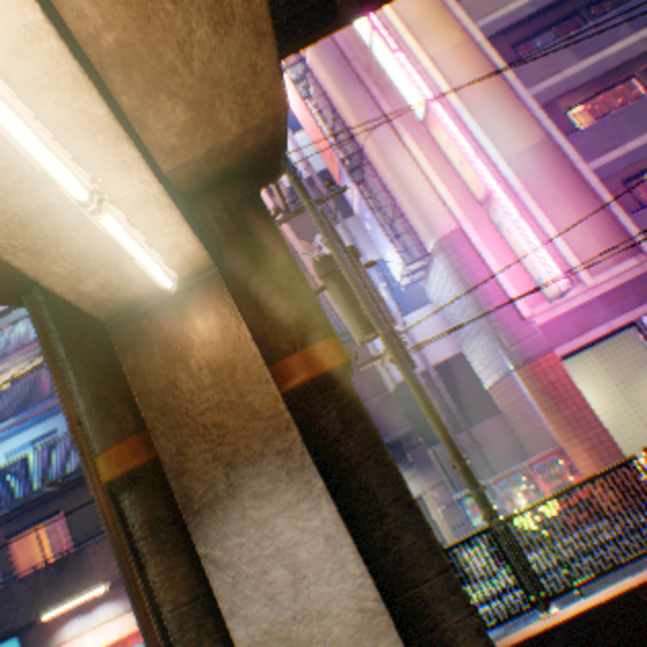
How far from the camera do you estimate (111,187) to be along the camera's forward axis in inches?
201

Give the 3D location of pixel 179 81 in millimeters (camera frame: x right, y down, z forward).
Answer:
(-1232, -2066, 5288)

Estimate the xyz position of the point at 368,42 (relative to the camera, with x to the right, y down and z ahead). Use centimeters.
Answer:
(146, -988, 2267)

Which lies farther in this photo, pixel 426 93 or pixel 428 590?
pixel 426 93

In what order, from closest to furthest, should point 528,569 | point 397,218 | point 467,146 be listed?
point 528,569, point 467,146, point 397,218

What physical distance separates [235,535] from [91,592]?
14.9 meters

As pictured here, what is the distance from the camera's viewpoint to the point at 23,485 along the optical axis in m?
20.0

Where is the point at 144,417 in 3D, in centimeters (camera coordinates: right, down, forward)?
(-207, 106, 737)

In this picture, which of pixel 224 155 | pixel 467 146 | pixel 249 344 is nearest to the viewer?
pixel 224 155

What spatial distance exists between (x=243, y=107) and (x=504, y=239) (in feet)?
53.2

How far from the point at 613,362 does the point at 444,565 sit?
2288 cm

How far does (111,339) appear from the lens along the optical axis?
792 cm

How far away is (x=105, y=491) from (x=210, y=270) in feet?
9.90

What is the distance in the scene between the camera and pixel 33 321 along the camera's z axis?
8.44 m

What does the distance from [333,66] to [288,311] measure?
18003 mm

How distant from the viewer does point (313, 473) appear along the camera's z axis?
7.17m

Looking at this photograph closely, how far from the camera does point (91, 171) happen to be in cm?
475

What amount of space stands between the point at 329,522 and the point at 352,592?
663 millimetres

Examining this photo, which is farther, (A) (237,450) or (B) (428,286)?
(B) (428,286)

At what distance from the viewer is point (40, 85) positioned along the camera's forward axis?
12.1 ft

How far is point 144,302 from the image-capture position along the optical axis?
25.0ft

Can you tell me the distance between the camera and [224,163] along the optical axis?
7.35 m
